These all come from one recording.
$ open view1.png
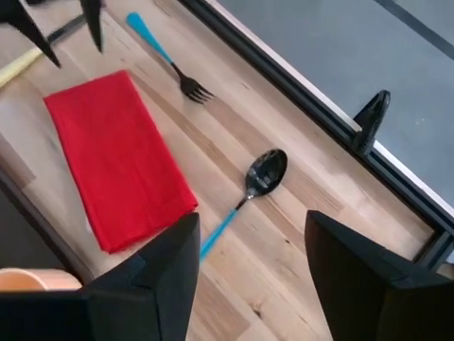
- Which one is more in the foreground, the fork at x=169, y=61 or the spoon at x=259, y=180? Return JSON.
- {"estimate": "spoon"}
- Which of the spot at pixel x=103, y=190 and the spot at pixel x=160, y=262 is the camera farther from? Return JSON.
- {"estimate": "spot at pixel x=103, y=190"}
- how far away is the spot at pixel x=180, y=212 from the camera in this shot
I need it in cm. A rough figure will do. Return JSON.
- {"estimate_cm": 36}
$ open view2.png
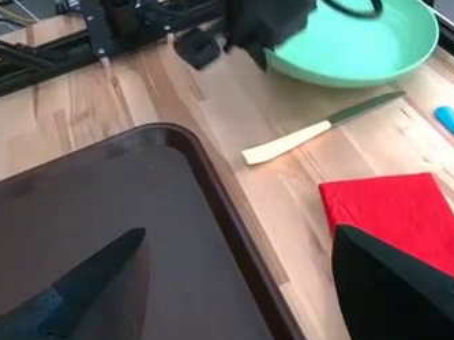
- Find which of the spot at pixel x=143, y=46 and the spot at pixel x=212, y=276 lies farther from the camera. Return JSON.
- {"estimate": "spot at pixel x=143, y=46"}
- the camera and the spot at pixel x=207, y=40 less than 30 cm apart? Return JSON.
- {"estimate": false}
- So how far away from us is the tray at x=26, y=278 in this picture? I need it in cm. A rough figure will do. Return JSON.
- {"estimate_cm": 45}
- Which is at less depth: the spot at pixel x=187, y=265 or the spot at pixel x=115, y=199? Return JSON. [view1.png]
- {"estimate": "spot at pixel x=187, y=265"}
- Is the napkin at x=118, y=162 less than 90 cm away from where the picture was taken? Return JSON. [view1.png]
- {"estimate": true}
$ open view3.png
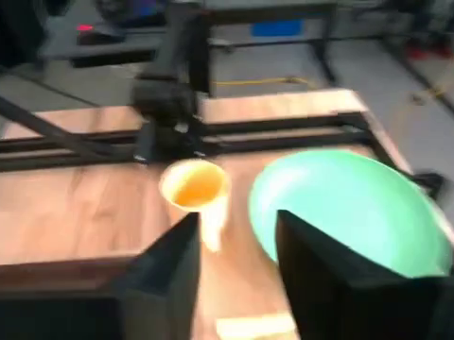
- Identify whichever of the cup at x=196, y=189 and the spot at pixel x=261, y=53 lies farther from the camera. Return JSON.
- {"estimate": "spot at pixel x=261, y=53"}
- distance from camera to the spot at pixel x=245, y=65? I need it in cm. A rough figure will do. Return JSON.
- {"estimate_cm": 249}
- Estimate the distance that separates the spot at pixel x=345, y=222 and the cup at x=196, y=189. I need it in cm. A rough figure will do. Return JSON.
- {"estimate_cm": 22}
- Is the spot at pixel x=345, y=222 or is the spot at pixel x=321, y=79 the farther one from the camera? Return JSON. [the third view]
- {"estimate": "spot at pixel x=321, y=79"}
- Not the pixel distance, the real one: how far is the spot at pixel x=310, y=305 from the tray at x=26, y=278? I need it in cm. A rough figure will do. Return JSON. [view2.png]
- {"estimate_cm": 29}
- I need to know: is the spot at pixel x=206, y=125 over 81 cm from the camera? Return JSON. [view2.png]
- {"estimate": false}
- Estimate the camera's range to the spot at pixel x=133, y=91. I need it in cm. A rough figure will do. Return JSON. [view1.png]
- {"estimate_cm": 42}
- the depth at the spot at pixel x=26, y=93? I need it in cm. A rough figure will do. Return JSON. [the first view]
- {"estimate_cm": 42}
